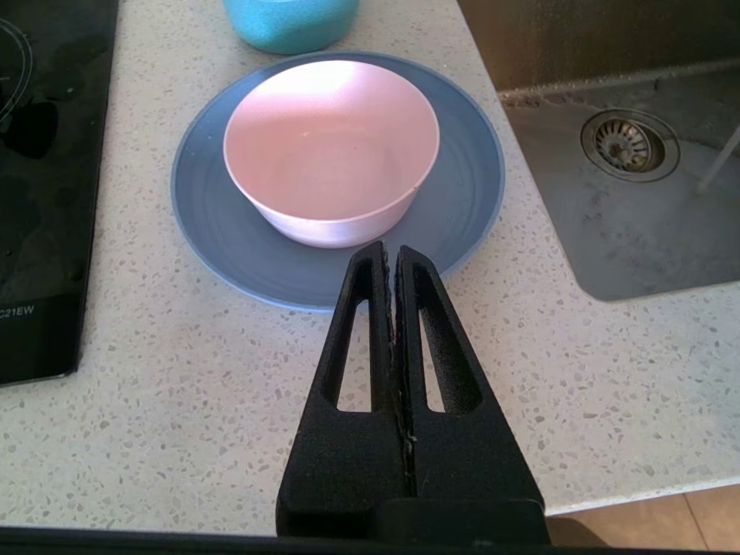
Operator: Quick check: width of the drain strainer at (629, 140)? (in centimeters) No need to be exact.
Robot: 11
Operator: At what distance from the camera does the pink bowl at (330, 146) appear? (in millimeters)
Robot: 303
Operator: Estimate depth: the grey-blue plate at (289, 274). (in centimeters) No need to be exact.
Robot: 27
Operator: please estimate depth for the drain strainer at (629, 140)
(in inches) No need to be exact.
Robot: 23
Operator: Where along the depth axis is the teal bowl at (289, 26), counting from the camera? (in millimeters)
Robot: 341
